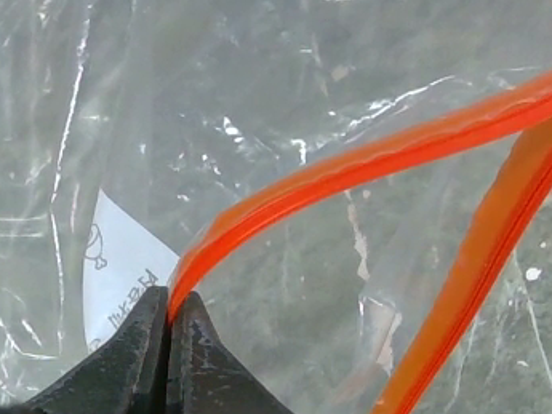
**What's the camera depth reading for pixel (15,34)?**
approx. 11.1 inches

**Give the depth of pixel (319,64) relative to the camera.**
approx. 12.1 inches

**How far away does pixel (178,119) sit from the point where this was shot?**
approx. 11.7 inches

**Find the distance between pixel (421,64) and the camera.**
approx. 12.5 inches

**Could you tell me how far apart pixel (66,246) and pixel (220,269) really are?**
approx. 2.9 inches

